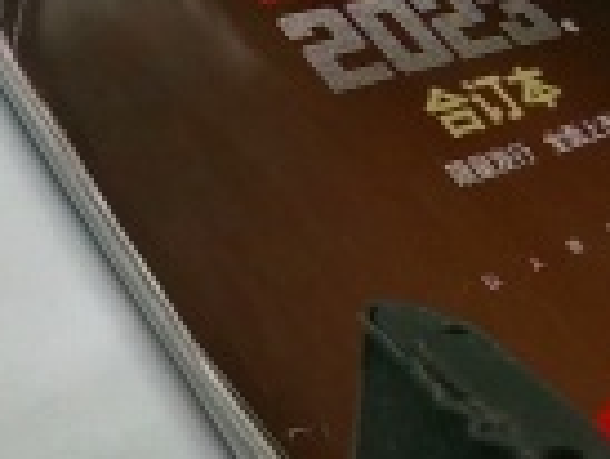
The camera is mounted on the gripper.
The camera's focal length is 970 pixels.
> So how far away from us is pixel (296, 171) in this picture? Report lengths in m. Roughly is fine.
0.19 m
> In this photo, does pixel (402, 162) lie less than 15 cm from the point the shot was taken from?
No
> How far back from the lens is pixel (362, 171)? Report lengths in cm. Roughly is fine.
20 cm
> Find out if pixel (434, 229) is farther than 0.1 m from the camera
Yes
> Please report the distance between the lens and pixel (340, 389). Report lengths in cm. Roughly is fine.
16 cm
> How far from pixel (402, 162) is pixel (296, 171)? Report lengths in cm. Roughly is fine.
3 cm
